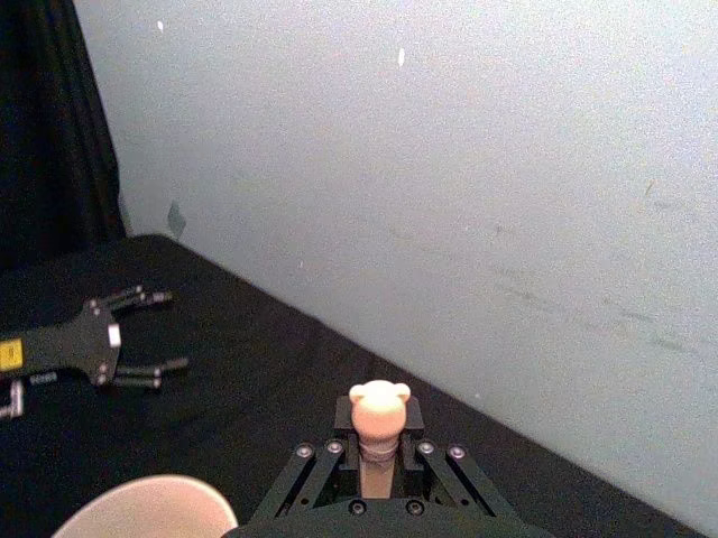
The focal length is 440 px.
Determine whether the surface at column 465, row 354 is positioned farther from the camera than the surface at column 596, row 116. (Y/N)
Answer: Y.
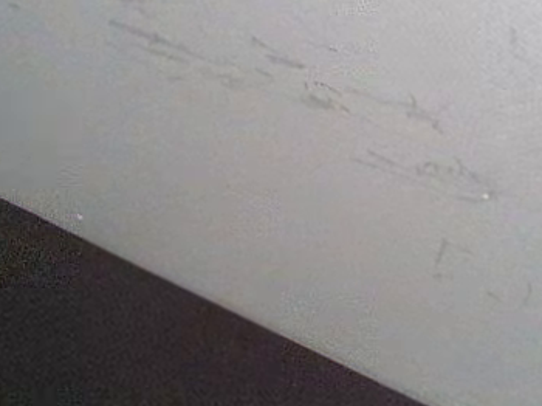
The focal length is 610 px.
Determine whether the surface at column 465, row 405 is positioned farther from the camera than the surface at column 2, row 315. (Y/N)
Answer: Y.
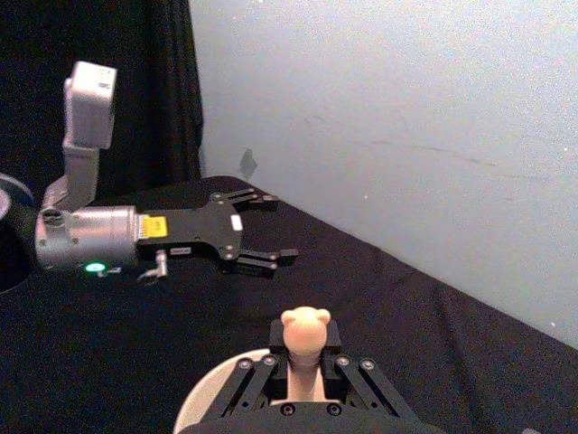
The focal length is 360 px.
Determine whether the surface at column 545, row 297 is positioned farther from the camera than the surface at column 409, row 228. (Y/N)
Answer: N.
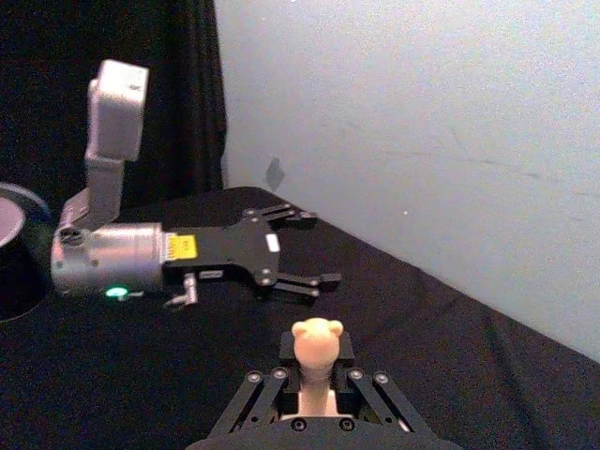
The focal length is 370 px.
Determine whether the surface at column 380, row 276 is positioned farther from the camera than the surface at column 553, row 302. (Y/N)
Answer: Y.
